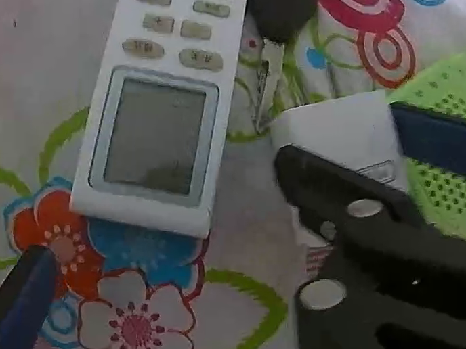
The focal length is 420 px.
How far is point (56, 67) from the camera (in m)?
0.150
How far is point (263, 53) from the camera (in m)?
0.157
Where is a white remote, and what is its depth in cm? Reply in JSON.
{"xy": [162, 95], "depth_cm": 13.2}
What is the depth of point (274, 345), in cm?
13.9
